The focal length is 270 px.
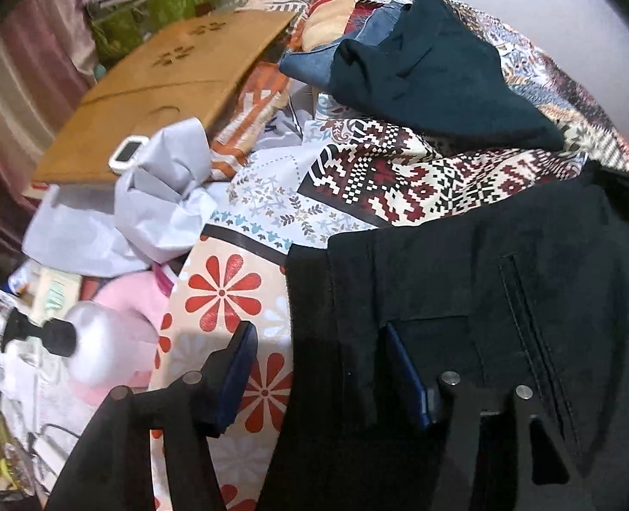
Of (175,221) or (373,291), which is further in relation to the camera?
(175,221)

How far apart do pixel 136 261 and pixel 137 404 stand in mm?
236

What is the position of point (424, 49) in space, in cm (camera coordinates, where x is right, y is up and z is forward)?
(12.9, 24.6, 22.3)

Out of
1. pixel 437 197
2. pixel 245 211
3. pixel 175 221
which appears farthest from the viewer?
pixel 175 221

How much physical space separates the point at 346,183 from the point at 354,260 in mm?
70

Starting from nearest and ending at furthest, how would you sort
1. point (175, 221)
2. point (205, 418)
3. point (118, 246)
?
point (205, 418), point (175, 221), point (118, 246)

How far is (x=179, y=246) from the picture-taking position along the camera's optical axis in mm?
202

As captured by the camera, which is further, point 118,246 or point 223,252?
point 118,246

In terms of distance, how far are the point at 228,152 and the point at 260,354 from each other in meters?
0.24

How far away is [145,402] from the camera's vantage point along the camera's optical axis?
61mm

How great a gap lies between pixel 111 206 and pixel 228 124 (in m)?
0.19

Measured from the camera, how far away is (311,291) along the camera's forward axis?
12.5 cm

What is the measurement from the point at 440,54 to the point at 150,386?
41.9 centimetres

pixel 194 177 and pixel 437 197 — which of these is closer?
pixel 437 197

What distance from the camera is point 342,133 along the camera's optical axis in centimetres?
20.5

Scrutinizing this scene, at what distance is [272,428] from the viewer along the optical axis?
0.10 metres

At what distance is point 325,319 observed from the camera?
0.12 meters

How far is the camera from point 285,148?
0.550ft

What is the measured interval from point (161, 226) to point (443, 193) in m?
0.23

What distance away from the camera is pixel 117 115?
0.798 ft

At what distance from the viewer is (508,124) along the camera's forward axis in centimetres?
18.5

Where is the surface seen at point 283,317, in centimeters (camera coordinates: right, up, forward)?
(-1.5, -3.0, 12.4)

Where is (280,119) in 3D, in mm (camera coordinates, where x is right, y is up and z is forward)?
(-37, 150, 264)
